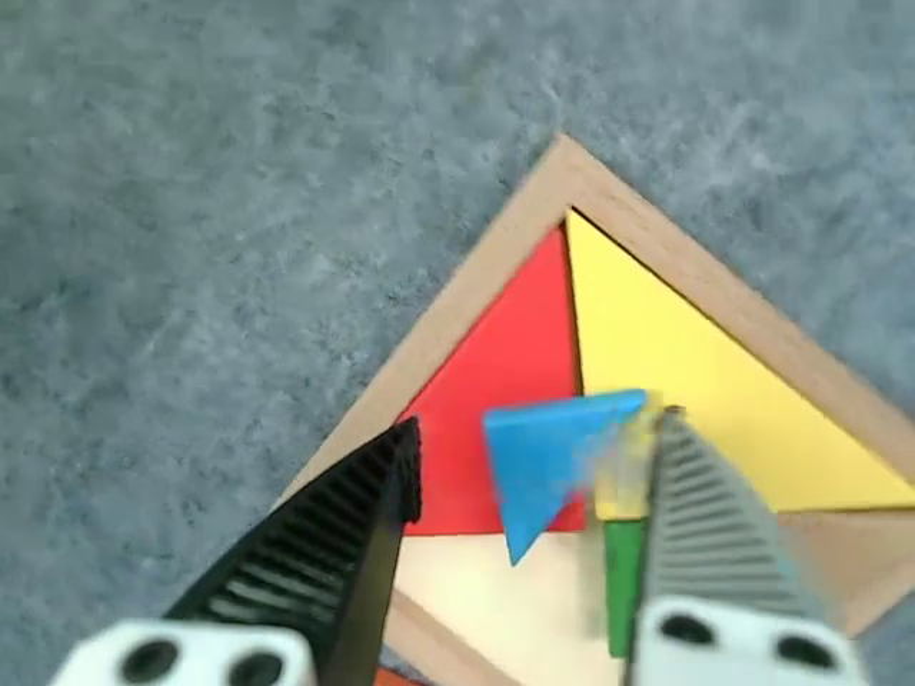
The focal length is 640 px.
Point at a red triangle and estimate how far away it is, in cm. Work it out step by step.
Pixel: (516, 358)
Endpoints: (418, 534), (567, 266)
Size in pixels = sqrt((567 - 418)^2 + (534 - 266)^2) = 307 px
Actual size: about 7.1 cm
Distance from the camera = focal length * actual size / size in pixels = 640 * 7.1 / 307 = 14.8 cm
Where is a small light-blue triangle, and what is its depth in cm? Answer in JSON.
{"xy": [541, 443], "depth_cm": 13.7}
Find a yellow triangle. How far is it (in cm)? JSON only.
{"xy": [644, 336], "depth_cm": 13.3}
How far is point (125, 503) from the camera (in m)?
0.174
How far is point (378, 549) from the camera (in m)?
0.101
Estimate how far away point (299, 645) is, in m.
0.073
